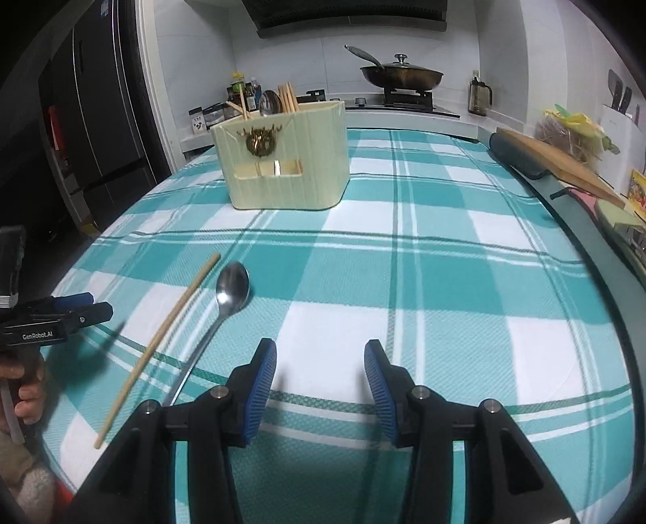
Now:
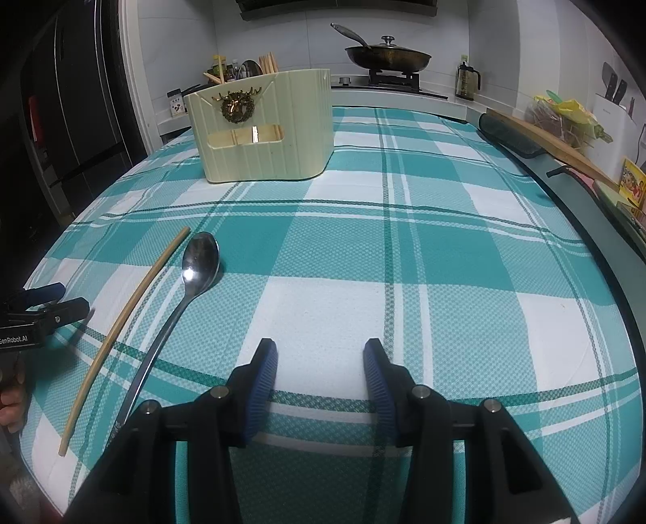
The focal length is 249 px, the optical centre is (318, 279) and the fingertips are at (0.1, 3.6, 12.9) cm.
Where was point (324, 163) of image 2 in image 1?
[340, 193]
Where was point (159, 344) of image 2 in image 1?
[197, 355]
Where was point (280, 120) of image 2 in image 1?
[300, 155]
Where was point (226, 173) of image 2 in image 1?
[250, 201]
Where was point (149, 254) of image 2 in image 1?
[183, 275]
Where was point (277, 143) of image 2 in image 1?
[298, 177]
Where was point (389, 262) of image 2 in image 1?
[393, 290]
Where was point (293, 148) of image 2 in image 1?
[312, 181]
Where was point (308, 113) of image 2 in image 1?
[324, 149]
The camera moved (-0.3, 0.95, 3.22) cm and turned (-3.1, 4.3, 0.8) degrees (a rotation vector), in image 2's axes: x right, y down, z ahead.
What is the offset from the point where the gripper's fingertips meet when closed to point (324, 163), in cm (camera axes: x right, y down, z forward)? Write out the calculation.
Same point in image 1: (340, 193)
Lens distortion: too large to triangulate
Depth by eye ≈ 27.0 cm
Right of the camera ≈ 0.7 cm
Down from the camera ≈ -13.6 cm
Offset = (right, down, depth) − fingertips = (0.7, -13.6, 27.0) − (0.1, 3.6, 12.9) = (0.6, -17.2, 14.1) cm
Would the fingertips close on that exact spot? no
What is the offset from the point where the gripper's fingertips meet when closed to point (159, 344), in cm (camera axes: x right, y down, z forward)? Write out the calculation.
Same point in image 1: (197, 355)
Lens distortion: too large to triangulate
Depth by eye ≈ 13.2 cm
Right of the camera ≈ -10.2 cm
Down from the camera ≈ 4.2 cm
Offset = (right, down, depth) − fingertips = (-10.2, 4.2, 13.2) − (0.1, 3.6, 12.9) = (-10.3, 0.6, 0.3) cm
Would the fingertips close on that exact spot? no
